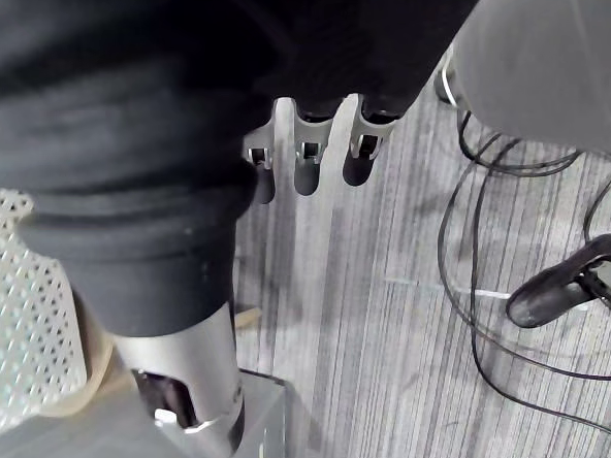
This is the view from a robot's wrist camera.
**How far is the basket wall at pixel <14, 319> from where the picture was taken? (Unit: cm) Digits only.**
23.3

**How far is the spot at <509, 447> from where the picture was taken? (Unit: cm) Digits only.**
56.0

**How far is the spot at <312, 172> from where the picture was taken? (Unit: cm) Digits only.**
18.0

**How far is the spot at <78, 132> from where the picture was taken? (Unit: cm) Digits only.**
3.9

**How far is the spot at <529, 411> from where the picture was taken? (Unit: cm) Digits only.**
54.9

